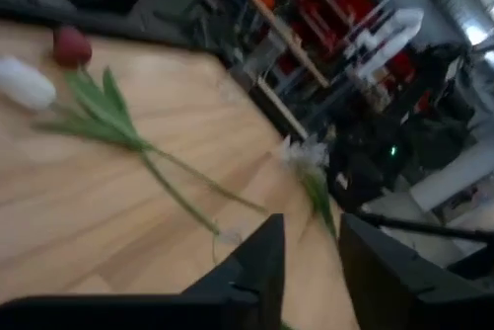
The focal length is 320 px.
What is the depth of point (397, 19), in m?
2.398
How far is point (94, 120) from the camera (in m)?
0.308
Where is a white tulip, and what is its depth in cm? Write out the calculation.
Location: (27, 86)
Opposite edges: (12, 98), (29, 66)
Apparent size = √((29 - 12)² + (98 - 66)²) = 36 px
Physical size ≈ 3.0 cm
Depth = focal length × physical size / apparent size = 320 × 3.0 / 36 = 26.7 cm
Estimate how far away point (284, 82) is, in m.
3.116
